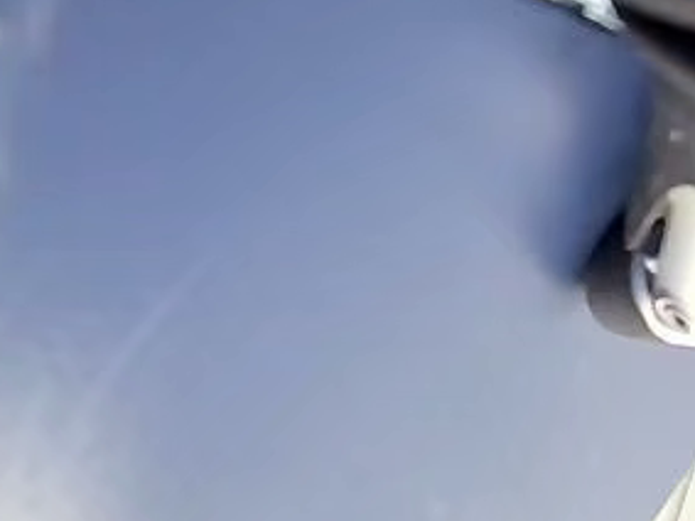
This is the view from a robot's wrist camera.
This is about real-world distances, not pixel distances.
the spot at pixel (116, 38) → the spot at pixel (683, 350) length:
4.1in
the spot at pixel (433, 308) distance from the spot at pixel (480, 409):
0.9in
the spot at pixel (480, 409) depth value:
4.2in
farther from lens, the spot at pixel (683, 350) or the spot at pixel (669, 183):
the spot at pixel (683, 350)
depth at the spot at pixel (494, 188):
3.5in
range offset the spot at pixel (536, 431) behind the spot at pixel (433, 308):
1.0in
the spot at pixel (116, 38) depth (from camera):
2.3in
